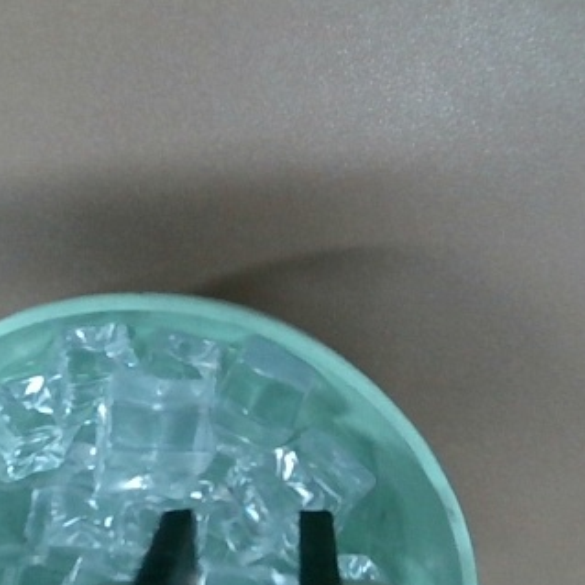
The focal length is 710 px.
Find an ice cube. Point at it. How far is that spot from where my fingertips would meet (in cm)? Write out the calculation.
Where the fingertips would meet: pixel (243, 551), depth ≈ 16.4 cm
Ice cube: pixel (22, 441), depth ≈ 17.3 cm
Forward = object depth - fingertip depth = 17.3 - 16.4 = 0.9 cm
Right of the fingertips ≈ -5.5 cm
Down from the fingertips ≈ -2.3 cm
Distance = sqrt(forward^2 + right^2 + down^2) = sqrt(0.9^2 + (-5.5)^2 + (-2.3)^2) = 6.0 cm
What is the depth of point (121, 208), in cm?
18.4
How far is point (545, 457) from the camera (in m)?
0.193
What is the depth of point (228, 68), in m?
0.175
